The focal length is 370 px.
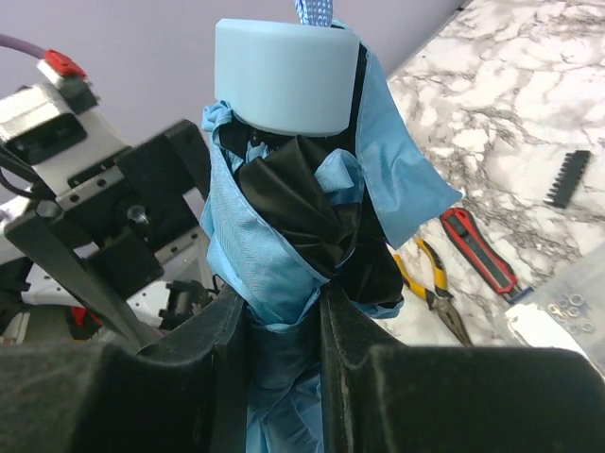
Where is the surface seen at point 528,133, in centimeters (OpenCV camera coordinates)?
(30.6, -13.0, 50.2)

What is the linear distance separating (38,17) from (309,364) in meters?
0.69

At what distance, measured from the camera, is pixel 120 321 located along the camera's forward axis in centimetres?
23.8

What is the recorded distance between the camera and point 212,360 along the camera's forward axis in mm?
68

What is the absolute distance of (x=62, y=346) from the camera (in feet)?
0.11

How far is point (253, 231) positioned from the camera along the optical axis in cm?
9.6

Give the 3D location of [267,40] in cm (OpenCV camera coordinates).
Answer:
(-0.9, -4.7, 9.1)

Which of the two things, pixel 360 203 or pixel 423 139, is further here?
pixel 423 139

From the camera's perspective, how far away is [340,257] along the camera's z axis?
10.2cm

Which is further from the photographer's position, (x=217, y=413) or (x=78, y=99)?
(x=78, y=99)

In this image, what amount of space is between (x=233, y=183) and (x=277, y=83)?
28 millimetres

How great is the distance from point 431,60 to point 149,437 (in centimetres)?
77.7

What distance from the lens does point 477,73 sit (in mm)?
609

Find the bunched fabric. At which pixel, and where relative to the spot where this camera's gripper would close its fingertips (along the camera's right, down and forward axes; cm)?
(273,275), offset (-0.2, -0.7, -5.0)

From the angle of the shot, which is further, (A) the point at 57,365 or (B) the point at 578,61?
(B) the point at 578,61

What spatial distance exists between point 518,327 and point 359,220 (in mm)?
362

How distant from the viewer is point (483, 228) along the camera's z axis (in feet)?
1.58

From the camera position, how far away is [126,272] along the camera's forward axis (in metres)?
0.28
